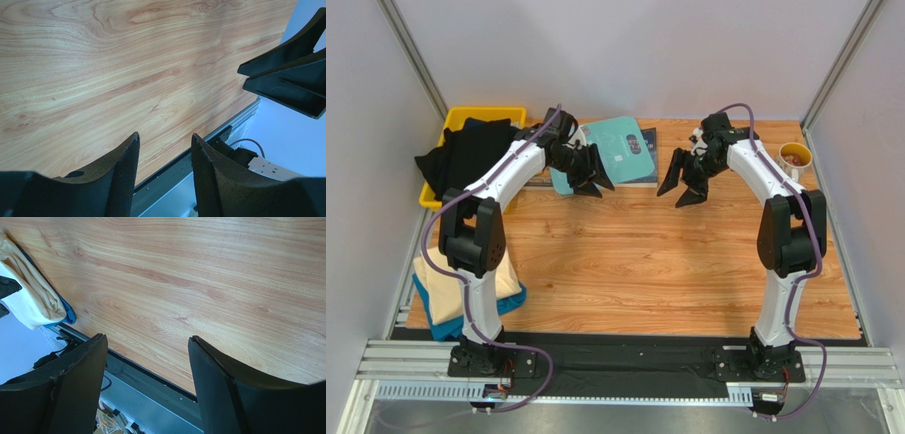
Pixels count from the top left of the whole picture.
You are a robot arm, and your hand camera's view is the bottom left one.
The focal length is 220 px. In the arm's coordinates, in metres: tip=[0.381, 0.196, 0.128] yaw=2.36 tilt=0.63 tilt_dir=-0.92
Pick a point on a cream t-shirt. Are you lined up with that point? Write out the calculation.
Cream t-shirt: at (31, 294)
Going straight down, the gripper lands at: (215, 260)
Error right in the image ≈ -0.366 m
Error up in the image ≈ -0.192 m
Image right, in the arm's axes = (cos(yaw), sin(yaw)) = (cos(2.36), sin(2.36)) = (-0.710, 0.704)
Image up, in the arm's axes = (-sin(yaw), cos(yaw)) = (-0.704, -0.710)
Move = error right × image right + error up × image up = -0.366 × (-0.710, 0.704) + (-0.192) × (-0.704, -0.710) = (0.395, -0.121) m
Goal = tip + move = (0.381, 0.196) + (0.395, -0.121) = (0.776, 0.075) m
Distance to move = √(0.395² + (-0.121)²) = 0.413 m
Lined up (within 0.02 m)? 0.413 ≥ 0.02, so no
